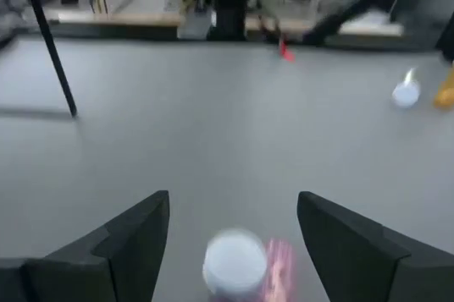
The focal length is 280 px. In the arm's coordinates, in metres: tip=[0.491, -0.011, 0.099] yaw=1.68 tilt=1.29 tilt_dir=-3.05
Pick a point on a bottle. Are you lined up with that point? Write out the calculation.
Bottle: at (235, 262)
Spot straight below the gripper: (231, 237)
Gap right in the picture ≈ 0.001 m
Gap up in the picture ≈ -0.011 m
Picture right, in the arm's axes = (cos(yaw), sin(yaw)) = (cos(1.68), sin(1.68)) = (-0.109, 0.994)
Picture up, in the arm's axes = (-sin(yaw), cos(yaw)) = (-0.994, -0.109)
Move = gap right · picture right + gap up · picture up = 0.001 · (-0.109, 0.994) + (-0.011) · (-0.994, -0.109) = (0.011, 0.002) m
New position = tip + move = (0.491, -0.011) + (0.011, 0.002) = (0.502, -0.009) m
Distance to move = √(0.011² + 0.002²) = 0.011 m
Lined up (within 0.02 m)? 0.011 < 0.02, so yes
